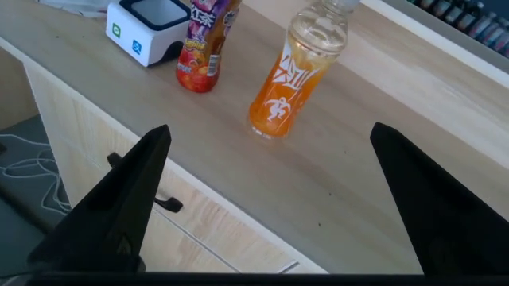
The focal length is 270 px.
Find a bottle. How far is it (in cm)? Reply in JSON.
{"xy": [315, 40], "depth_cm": 27.7}
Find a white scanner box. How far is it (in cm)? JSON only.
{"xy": [147, 23], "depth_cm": 38.8}
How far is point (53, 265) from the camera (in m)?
0.06
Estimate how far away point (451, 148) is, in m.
0.57
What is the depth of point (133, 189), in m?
0.09
